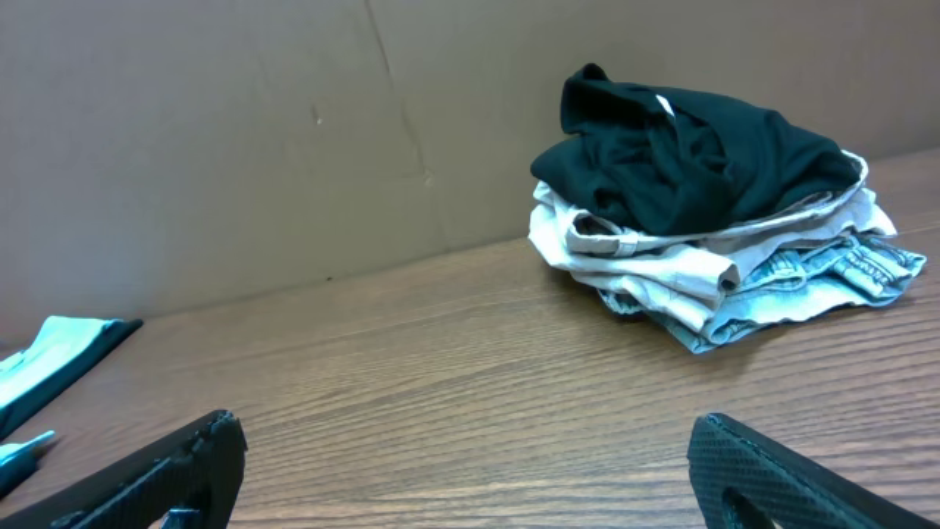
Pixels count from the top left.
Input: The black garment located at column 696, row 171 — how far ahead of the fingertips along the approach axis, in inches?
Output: 10
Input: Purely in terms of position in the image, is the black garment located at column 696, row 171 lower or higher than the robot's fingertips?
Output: higher
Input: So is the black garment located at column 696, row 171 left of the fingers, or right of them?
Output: right
